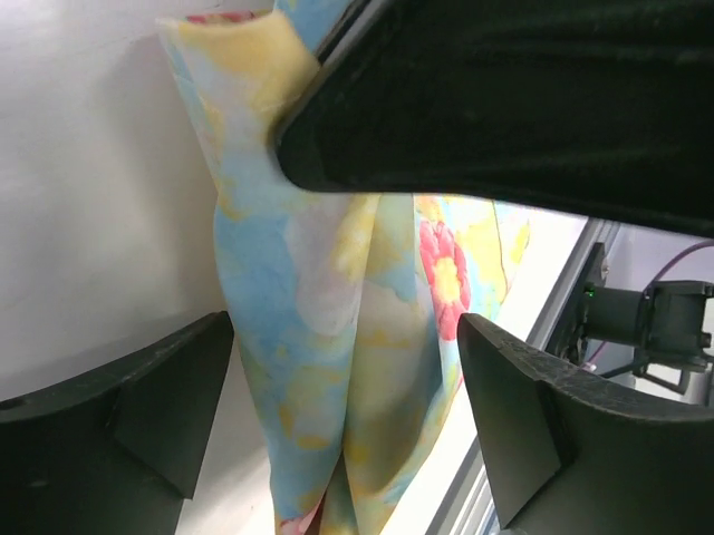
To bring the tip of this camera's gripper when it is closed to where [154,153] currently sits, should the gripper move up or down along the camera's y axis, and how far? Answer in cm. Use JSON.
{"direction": "up", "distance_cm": 5.1}

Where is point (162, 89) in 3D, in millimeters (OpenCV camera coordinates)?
(-57, -53, 124)

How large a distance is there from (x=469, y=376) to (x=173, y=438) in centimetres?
8.6

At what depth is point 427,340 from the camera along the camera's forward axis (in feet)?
0.405

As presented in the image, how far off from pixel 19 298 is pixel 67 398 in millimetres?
44

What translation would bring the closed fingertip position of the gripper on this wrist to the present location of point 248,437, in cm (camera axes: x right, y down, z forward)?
(-3.6, 4.5, 1.4)

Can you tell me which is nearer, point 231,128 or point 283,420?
point 231,128

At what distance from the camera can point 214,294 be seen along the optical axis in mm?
145

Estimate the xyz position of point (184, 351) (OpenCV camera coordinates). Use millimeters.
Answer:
(-46, 20, 113)

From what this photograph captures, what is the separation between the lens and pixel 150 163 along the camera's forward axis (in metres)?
0.124

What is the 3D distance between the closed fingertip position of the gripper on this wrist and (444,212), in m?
0.068

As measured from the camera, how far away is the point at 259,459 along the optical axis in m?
0.169

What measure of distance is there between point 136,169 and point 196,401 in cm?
6.7

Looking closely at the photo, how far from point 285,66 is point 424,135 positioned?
0.025 metres

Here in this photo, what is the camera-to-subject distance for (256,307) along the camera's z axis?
0.099m

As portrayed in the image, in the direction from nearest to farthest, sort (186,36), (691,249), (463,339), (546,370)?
(186,36)
(546,370)
(463,339)
(691,249)

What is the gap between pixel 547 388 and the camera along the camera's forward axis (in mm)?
82

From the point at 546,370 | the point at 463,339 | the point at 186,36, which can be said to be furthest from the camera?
the point at 463,339

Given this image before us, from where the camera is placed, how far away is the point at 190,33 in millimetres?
64

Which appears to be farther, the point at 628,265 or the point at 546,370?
the point at 628,265

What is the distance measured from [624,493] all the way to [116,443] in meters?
0.086

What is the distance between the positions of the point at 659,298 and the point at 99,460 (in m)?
0.503

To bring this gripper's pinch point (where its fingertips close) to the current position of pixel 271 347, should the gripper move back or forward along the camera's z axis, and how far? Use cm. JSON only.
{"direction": "back", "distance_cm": 4.4}

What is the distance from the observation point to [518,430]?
0.314 ft

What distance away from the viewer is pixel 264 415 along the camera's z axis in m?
0.120

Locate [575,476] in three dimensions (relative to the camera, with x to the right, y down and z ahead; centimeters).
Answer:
(3.5, 3.3, 7.1)

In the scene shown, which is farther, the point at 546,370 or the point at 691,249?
the point at 691,249
